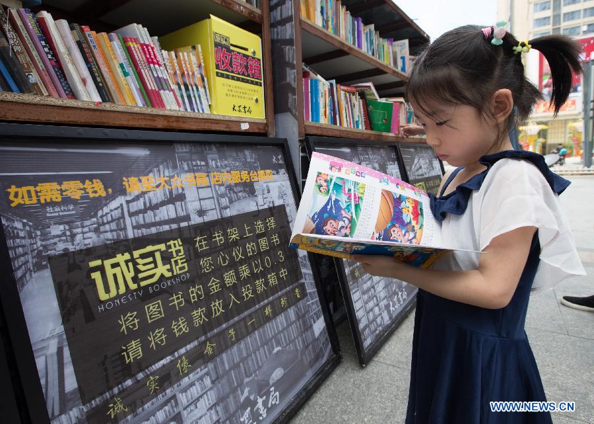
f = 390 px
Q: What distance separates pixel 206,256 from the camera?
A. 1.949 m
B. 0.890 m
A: B.
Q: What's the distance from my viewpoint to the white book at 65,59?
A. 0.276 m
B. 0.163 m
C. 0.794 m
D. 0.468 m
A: C.
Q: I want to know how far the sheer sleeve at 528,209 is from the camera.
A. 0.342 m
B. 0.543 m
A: B.
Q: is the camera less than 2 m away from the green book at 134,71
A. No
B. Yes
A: B.
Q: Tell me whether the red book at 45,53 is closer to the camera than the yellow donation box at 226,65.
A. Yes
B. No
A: A.
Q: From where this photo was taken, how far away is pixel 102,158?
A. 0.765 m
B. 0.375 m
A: A.
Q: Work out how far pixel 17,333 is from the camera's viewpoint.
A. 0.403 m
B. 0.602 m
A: B.
